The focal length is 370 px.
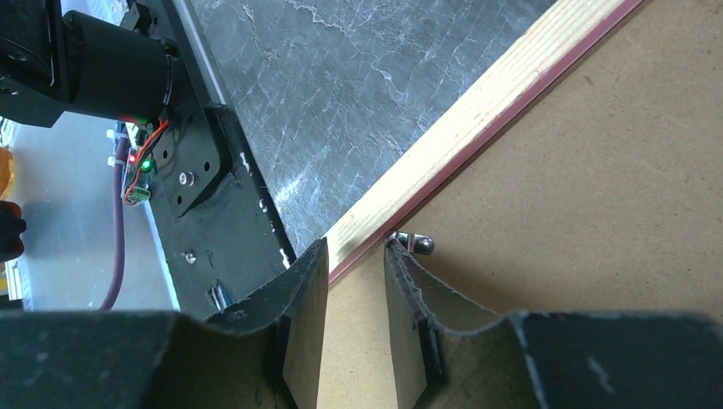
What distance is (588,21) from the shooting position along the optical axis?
10.7 centimetres

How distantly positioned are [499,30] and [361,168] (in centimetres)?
8.1

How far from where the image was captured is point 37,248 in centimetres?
48.4

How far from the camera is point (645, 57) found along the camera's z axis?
0.106 metres

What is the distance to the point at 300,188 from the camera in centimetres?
20.2

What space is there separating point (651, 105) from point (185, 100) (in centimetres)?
25.8

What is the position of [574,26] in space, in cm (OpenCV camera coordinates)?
(6.3, -5.3, 10.9)

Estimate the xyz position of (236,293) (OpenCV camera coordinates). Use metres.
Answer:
(-0.078, 0.056, 0.230)

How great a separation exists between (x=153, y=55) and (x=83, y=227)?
0.245 meters

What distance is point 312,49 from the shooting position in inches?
7.83

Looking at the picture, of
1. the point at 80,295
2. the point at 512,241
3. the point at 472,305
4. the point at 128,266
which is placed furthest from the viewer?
the point at 80,295

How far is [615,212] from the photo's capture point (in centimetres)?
10.9

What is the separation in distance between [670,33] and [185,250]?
0.276 metres

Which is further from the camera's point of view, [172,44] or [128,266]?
[128,266]

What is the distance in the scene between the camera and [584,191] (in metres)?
0.114

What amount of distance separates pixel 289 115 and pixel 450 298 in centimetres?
15.5

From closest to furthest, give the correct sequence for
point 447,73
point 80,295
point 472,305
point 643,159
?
1. point 472,305
2. point 643,159
3. point 447,73
4. point 80,295

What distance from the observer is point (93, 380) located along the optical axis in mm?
30

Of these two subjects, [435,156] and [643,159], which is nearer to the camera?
[643,159]

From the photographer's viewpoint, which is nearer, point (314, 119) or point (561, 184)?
point (561, 184)

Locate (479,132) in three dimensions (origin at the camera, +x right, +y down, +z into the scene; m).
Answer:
(0.040, -0.024, 0.125)

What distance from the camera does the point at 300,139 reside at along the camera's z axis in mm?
203

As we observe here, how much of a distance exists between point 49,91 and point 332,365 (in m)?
0.210
